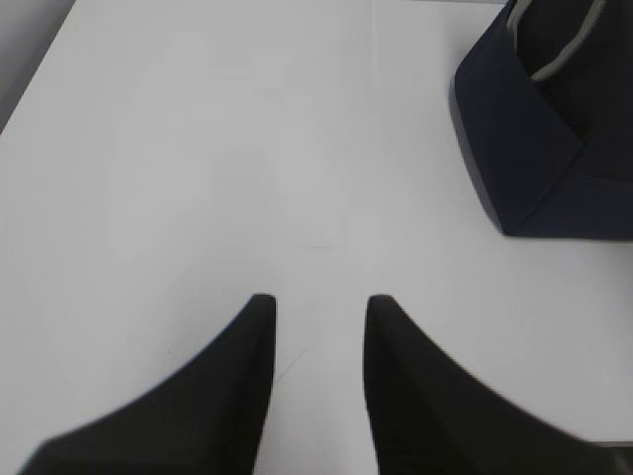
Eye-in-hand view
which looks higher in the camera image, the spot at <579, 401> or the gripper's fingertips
the gripper's fingertips
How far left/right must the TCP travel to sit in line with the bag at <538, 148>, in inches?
6.8 in right
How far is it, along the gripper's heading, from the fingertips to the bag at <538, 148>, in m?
0.284 m
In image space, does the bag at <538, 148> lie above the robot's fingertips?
yes
